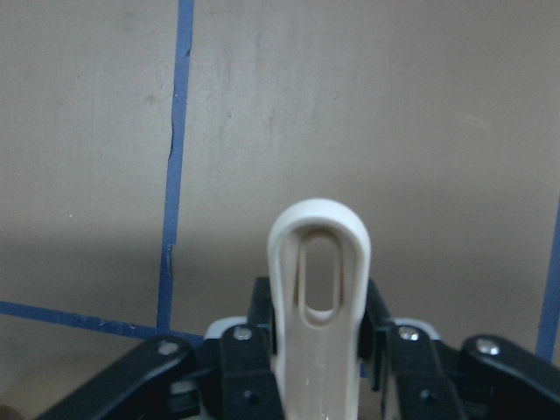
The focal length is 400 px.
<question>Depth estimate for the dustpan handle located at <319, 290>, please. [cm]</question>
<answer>roughly 25.9 centimetres</answer>
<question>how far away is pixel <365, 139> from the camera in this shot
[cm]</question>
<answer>roughly 25.4 centimetres</answer>
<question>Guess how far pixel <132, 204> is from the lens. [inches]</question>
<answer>roughly 11.1 inches</answer>
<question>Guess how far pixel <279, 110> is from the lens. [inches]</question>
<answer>roughly 10.4 inches</answer>
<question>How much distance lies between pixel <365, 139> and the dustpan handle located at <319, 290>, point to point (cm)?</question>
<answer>roughly 10.0 centimetres</answer>
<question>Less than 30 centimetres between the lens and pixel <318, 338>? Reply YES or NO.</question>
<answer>YES</answer>
